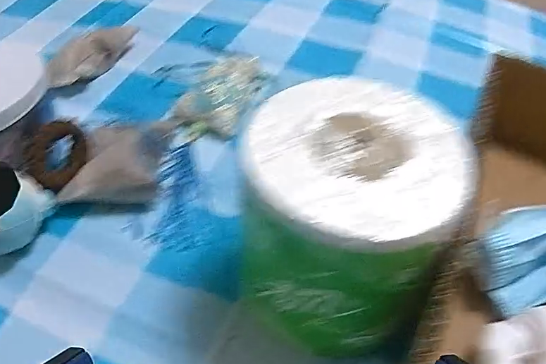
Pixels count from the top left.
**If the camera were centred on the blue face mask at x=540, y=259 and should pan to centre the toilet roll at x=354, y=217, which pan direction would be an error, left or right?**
right

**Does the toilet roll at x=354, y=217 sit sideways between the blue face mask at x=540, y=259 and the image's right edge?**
no

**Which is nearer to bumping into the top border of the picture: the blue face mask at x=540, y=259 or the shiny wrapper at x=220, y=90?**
the shiny wrapper

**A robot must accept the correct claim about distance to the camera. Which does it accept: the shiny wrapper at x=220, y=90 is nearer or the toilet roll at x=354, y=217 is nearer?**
the toilet roll is nearer

